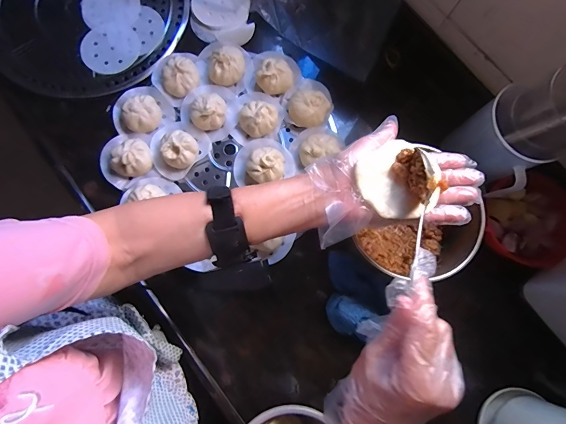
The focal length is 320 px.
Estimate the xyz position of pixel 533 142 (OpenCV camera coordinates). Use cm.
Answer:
(32.0, -8.9, 42.5)

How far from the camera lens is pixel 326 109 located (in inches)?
21.05

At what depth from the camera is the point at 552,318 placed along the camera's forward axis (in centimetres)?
45.2

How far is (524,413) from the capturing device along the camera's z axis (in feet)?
1.349

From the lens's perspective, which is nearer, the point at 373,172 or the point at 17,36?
the point at 373,172

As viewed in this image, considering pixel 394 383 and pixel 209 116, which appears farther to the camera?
pixel 209 116

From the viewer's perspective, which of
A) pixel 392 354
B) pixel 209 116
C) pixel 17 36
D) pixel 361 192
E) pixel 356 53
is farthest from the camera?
pixel 17 36

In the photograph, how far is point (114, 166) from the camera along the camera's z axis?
0.483 meters

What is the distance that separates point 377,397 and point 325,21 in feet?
1.941

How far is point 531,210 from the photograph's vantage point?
0.521 m

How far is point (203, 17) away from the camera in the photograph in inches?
22.64

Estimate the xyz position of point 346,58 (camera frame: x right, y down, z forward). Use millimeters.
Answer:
(112, -274, 580)

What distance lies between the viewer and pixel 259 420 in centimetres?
36.3

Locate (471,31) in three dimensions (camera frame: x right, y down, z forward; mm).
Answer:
(276, -266, 484)

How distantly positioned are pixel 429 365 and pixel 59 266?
0.870ft

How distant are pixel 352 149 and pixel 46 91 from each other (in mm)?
519

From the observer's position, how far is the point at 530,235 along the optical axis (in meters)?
0.518

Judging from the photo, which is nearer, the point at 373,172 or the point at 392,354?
the point at 392,354

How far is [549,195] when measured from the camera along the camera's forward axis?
0.510m

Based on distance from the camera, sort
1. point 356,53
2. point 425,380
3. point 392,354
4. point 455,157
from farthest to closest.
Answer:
1. point 356,53
2. point 455,157
3. point 392,354
4. point 425,380

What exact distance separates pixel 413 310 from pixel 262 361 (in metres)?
0.304

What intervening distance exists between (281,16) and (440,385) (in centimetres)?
60.1

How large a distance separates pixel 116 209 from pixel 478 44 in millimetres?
549
